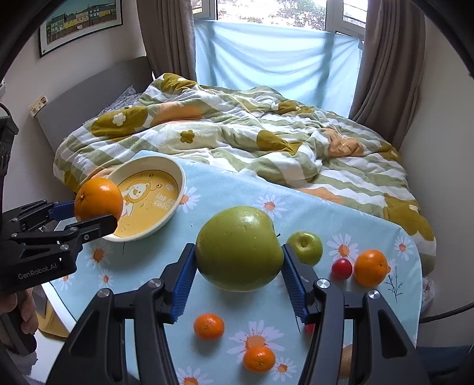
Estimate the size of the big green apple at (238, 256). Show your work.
Actual size ≈ 5.1 cm
Edge pixels: (223, 210), (251, 291)
Size in pixels = √((251 - 223)² + (291 - 210)²) = 86 px
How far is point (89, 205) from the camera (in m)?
0.126
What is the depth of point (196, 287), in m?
0.223
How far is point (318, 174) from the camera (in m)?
0.637
